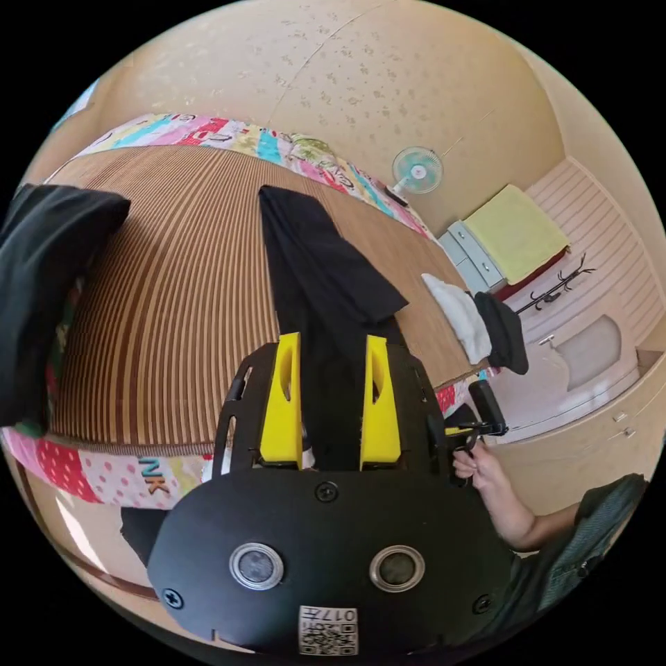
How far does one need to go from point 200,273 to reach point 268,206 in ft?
0.829

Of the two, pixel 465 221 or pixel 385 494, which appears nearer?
pixel 385 494

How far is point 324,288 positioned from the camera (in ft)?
1.102

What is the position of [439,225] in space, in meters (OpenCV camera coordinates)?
(1.160, -1.299, 1.822)

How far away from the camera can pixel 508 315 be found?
27.34 inches

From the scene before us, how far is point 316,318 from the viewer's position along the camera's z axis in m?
0.301

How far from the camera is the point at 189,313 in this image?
0.196 metres

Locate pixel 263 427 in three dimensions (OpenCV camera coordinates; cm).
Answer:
(-2.8, 3.3, 6.9)

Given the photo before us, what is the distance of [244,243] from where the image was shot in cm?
29.5

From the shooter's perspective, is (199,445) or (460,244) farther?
(460,244)

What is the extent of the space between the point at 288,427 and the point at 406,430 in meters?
0.046

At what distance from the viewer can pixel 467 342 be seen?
593mm

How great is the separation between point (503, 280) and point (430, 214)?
3.282 feet

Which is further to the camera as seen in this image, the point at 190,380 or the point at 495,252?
the point at 495,252

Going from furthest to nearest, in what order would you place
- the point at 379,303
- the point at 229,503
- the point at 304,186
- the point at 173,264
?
the point at 304,186, the point at 379,303, the point at 173,264, the point at 229,503

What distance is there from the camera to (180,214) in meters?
0.242

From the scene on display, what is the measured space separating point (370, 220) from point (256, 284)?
60.3 centimetres

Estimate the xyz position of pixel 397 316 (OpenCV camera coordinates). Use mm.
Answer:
(142, -58, 443)

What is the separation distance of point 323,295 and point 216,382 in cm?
21.7

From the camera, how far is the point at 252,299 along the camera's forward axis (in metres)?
0.256

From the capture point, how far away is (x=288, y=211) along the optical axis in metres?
0.380

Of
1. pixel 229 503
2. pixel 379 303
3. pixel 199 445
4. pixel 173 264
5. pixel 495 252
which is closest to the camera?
pixel 229 503

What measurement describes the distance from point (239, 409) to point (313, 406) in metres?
0.167
